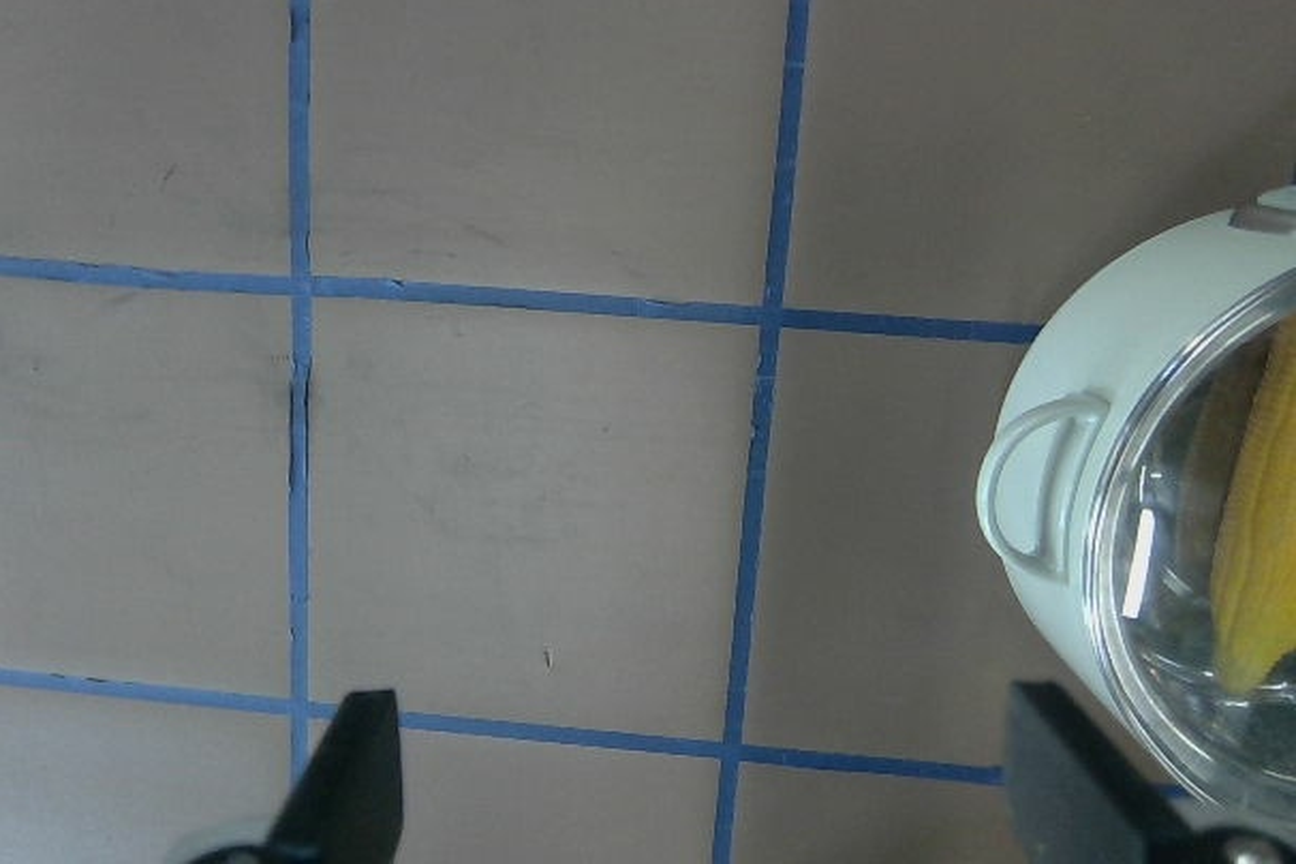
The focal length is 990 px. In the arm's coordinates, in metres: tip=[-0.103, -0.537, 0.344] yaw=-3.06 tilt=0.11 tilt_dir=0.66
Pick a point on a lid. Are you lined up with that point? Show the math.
Lid: pixel (1190, 574)
Going straight down, the gripper lands at: (701, 357)
Error right in the image: about 0.217 m
Error up in the image: about -0.088 m
Image right, in the arm's axes = (cos(yaw), sin(yaw)) = (cos(-3.06), sin(-3.06)) = (-0.997, -0.082)
Image up, in the arm's axes = (-sin(yaw), cos(yaw)) = (0.082, -0.997)
Move = error right * image right + error up * image up = 0.217 * (-0.997, -0.082) + (-0.088) * (0.082, -0.997) = (-0.224, 0.070) m
New position = tip + move = (-0.103, -0.537) + (-0.224, 0.070) = (-0.327, -0.467) m
Length of the move = sqrt((-0.224)^2 + 0.070^2) = 0.235 m
Lined up (within 0.02 m)? 0.235 >= 0.02, so no
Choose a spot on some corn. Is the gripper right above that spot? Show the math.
Corn: pixel (1256, 544)
Going straight down, the gripper lands at: (701, 357)
Error right in the image: about 0.235 m
Error up in the image: about -0.067 m
Image right, in the arm's axes = (cos(yaw), sin(yaw)) = (cos(-3.06), sin(-3.06)) = (-0.997, -0.082)
Image up, in the arm's axes = (-sin(yaw), cos(yaw)) = (0.082, -0.997)
Move = error right * image right + error up * image up = 0.235 * (-0.997, -0.082) + (-0.067) * (0.082, -0.997) = (-0.240, 0.048) m
New position = tip + move = (-0.103, -0.537) + (-0.240, 0.048) = (-0.343, -0.489) m
Length of the move = sqrt((-0.240)^2 + 0.048^2) = 0.245 m
Lined up (within 0.02 m)? 0.245 >= 0.02, so no
